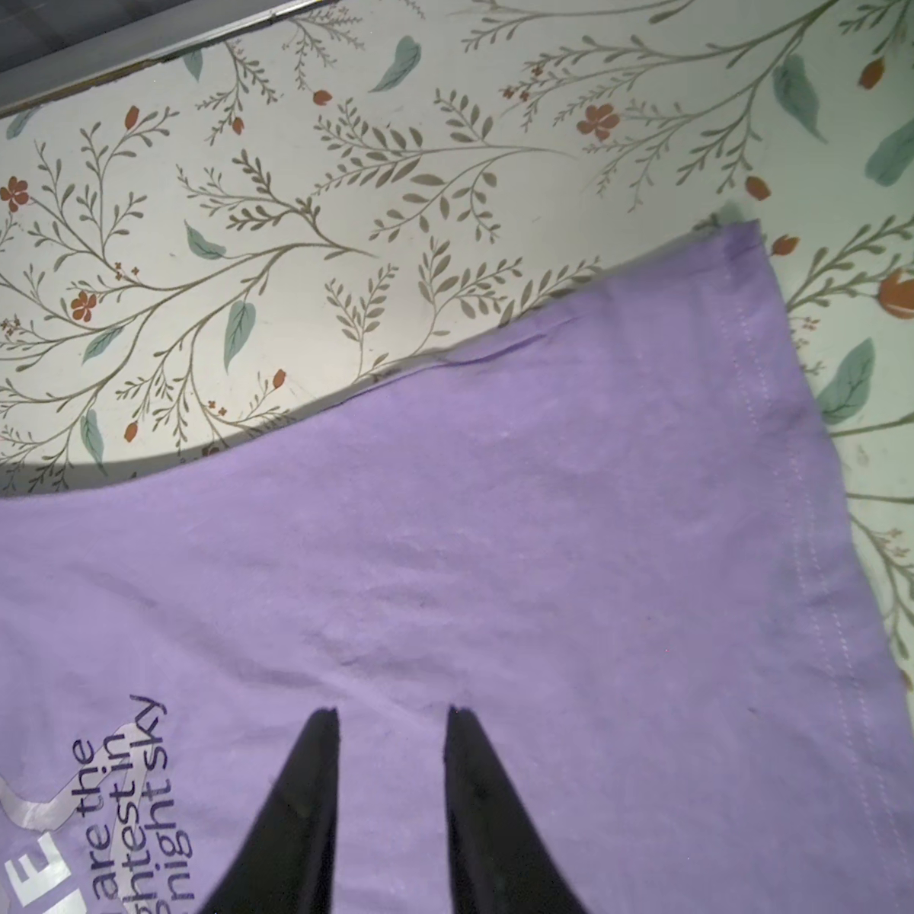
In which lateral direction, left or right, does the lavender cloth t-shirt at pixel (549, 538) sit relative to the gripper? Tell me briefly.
Going by the photo, right.
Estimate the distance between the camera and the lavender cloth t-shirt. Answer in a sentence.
I'd estimate 8.4 inches.
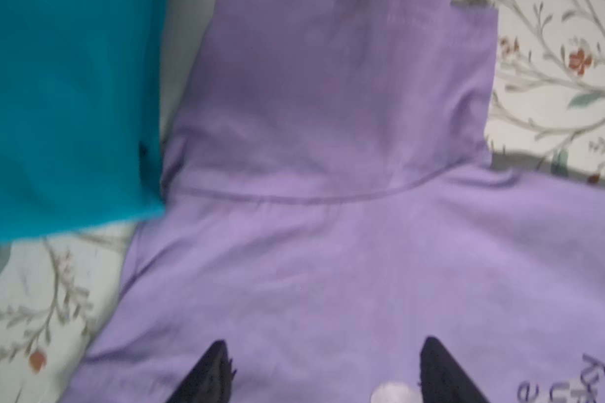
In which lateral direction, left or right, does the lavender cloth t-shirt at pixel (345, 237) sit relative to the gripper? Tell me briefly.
Going by the photo, right.
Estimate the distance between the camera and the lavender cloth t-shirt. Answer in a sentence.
I'd estimate 7.3 inches.
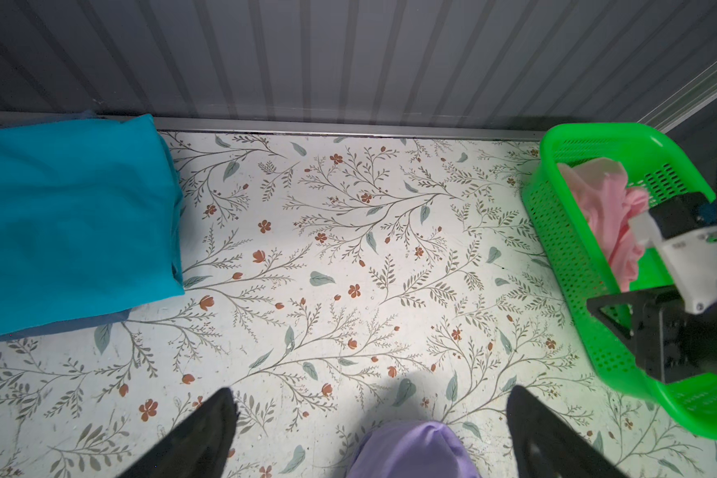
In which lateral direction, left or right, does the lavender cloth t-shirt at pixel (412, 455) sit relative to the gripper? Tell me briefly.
Going by the photo, right.
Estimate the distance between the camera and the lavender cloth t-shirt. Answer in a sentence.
I'd estimate 9.6 inches.
